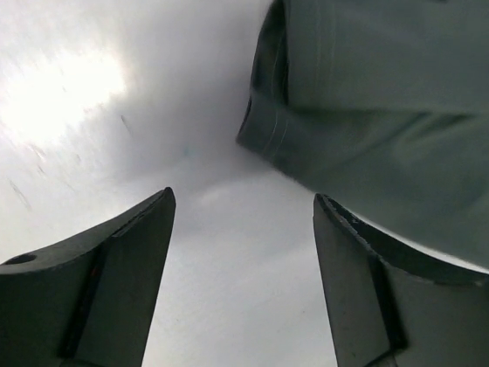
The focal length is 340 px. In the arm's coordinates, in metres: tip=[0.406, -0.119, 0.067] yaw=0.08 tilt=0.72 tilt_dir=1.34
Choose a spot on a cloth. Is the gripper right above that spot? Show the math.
Cloth: at (394, 102)
Where the gripper would land: (223, 172)
Gap right in the image ≈ 0.088 m
Gap up in the image ≈ 0.041 m
Image right, in the arm's axes = (cos(yaw), sin(yaw)) = (cos(0.08), sin(0.08)) = (0.997, 0.080)
Image up, in the arm's axes = (-sin(yaw), cos(yaw)) = (-0.080, 0.997)
Move = gap right × image right + gap up × image up = 0.088 × (0.997, 0.080) + 0.041 × (-0.080, 0.997) = (0.084, 0.048) m
Goal = tip + move = (0.406, -0.119) + (0.084, 0.048) = (0.490, -0.071) m
Length of the move = √(0.084² + 0.048²) = 0.097 m
Lined up (within 0.02 m)? 0.097 ≥ 0.02, so no
